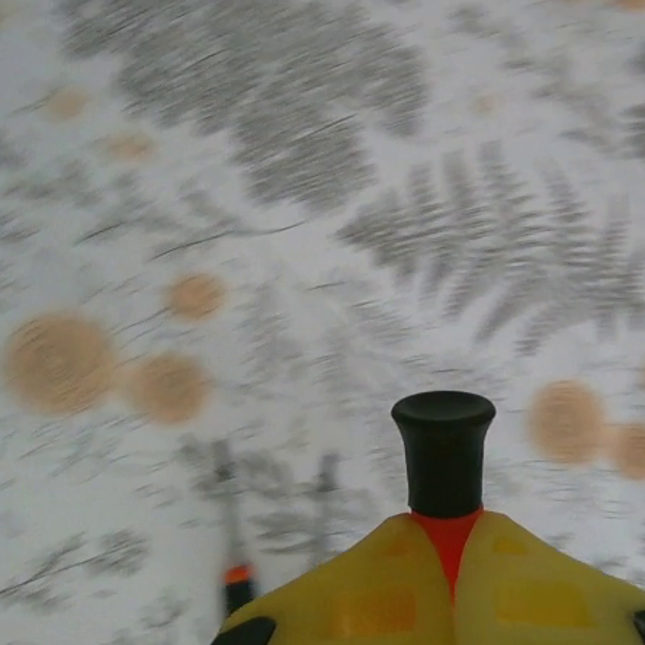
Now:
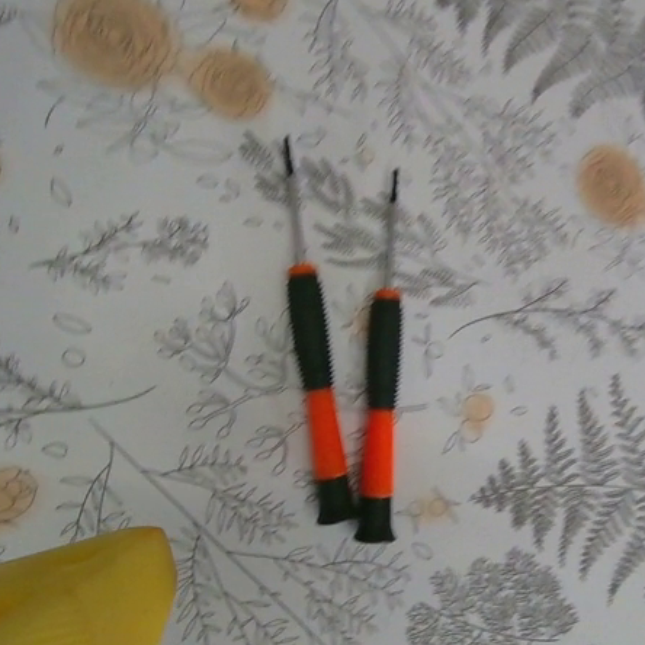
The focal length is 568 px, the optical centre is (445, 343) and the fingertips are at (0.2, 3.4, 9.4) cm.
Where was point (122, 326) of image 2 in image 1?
out of view
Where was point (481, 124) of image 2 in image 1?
[424, 382]
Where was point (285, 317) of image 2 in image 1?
[222, 613]
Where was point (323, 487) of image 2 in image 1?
out of view
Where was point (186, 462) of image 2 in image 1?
out of view
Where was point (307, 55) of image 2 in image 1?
[243, 346]
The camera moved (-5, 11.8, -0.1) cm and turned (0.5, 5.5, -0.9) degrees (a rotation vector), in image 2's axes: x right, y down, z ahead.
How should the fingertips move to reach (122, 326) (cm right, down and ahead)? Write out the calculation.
In image 1: out of view, so can't triangulate
Depth by eye ≈ 19.4 cm
Right of the camera = (x - centre x) * depth / focal length = (122 - 445) * 19.4 / 568 = -11.0 cm
Down from the camera = (y - centre y) * depth / focal length = (326 - 343) * 19.4 / 568 = -0.6 cm
Offset = (right, down, depth) - fingertips = (-11.0, -0.6, 19.4) - (0.2, 3.4, 9.4) = (-11.2, -4.0, 10.0) cm
Between the fingers? no
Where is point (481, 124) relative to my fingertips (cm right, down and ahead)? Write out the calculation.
In image 1: (424, 382)
Lens distortion: small
Without the rotation = (424, 382) rotated by (-0.5, -5.5, 0.9) degrees = (368, 387)
Disparity in y = 387 - 124 = 263 px
Pixels from centre = 387 - 343 = 44 px
Depth = (focal length * move down - pixels from centre * move ahead) / disparity = (568 * 11.8 - 44 * (-0.1)) / 263 = (6702.4 - (-4.4)) / 263 = 6706.8 / 263 = 25.5 cm
Right of the camera = (x - centre x) * depth / focal length = (481 - 445) * 25.5 / 568 = 1.6 cm
Down from the camera = (y - centre y) * depth / focal length = (124 - 343) * 25.5 / 568 = -9.8 cm
Offset = (right, down, depth) - fingertips = (1.6, -9.8, 25.5) - (0.2, 3.4, 9.4) = (1.4, -13.2, 16.1) cm
Between the fingers? no
